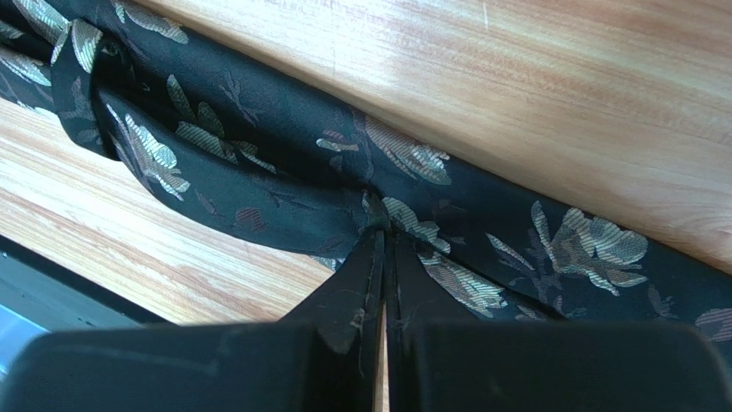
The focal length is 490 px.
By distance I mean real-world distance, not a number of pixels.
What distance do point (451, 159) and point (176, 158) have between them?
8.5 cm

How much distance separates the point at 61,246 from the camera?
306 mm

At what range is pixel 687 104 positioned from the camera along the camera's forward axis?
8.8 cm

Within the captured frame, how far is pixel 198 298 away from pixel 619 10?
0.779ft

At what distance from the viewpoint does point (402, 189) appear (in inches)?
5.25

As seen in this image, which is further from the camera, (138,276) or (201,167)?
(138,276)

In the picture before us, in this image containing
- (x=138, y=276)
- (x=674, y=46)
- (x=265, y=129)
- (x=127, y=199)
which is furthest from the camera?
(x=138, y=276)

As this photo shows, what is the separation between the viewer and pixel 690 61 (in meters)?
0.083

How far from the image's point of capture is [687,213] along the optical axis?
0.103m

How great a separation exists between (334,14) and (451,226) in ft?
0.207

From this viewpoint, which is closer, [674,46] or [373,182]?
[674,46]

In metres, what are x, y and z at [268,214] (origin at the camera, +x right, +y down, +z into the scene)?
(-0.030, 0.003, 0.153)

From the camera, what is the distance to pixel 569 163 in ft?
0.355

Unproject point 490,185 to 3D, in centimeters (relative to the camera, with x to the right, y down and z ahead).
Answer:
(3.1, -0.5, 12.0)

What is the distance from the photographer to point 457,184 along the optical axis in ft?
0.407

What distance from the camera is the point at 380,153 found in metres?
0.128

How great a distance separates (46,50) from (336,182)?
10.6 cm

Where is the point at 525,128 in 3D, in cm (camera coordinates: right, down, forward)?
(3.6, -1.7, 10.7)

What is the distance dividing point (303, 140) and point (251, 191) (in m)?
0.025

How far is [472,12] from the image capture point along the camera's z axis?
9.5cm

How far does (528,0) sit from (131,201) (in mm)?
193

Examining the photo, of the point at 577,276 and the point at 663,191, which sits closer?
the point at 663,191

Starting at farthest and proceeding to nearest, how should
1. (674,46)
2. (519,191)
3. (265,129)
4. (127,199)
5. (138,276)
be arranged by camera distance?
(138,276), (127,199), (265,129), (519,191), (674,46)
